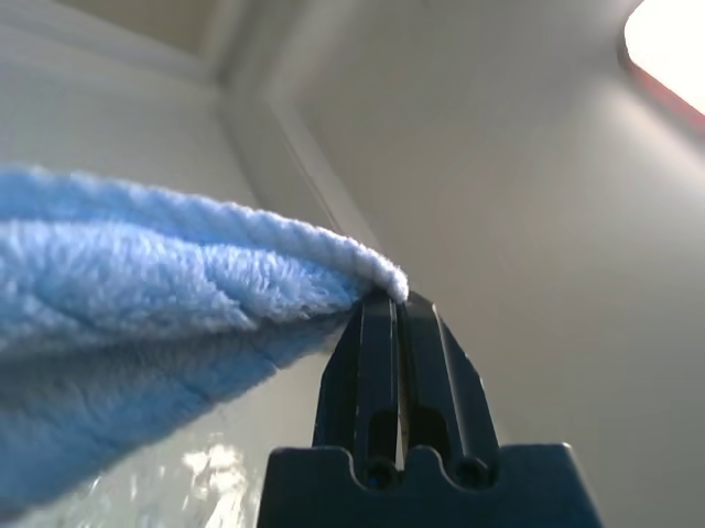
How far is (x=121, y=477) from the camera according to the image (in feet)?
3.059
